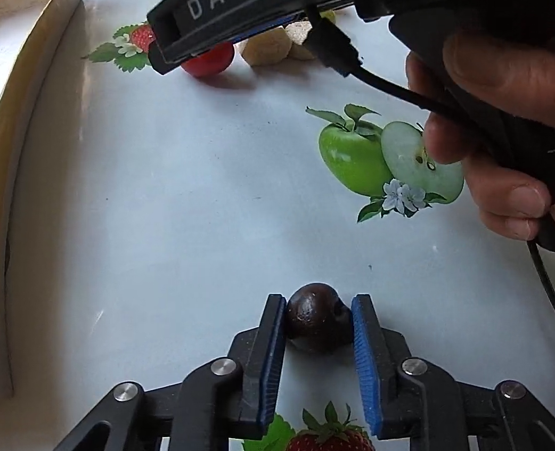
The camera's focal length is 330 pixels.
the point at column 526, row 140 vs the point at column 241, row 60, which is further away -> The point at column 241, row 60
Let me know the depth of the point at column 174, row 199. Roughly is fine. -> 144 mm
The point at column 202, row 224 is how far from the camera? Roughly is fine. -> 142 mm
i need the depth for the point at column 380, row 243
Roughly is fine. -> 150 mm
Please report the distance between the lens and the point at column 381, row 120. Roughly is fine. -> 187 mm
Please tell me the depth of the point at column 141, row 392 as seen from the camera. Roughly is fine. -> 72 mm
